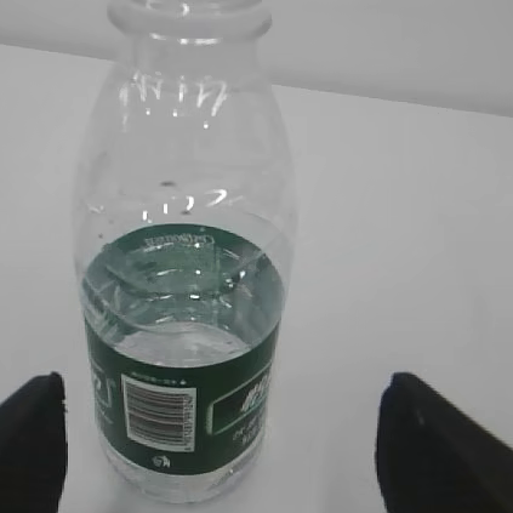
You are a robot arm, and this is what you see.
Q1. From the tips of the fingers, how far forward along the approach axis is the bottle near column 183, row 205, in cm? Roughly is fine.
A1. 22 cm.

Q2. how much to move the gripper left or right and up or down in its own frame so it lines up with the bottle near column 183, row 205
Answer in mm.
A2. Left 16 mm / down 32 mm.

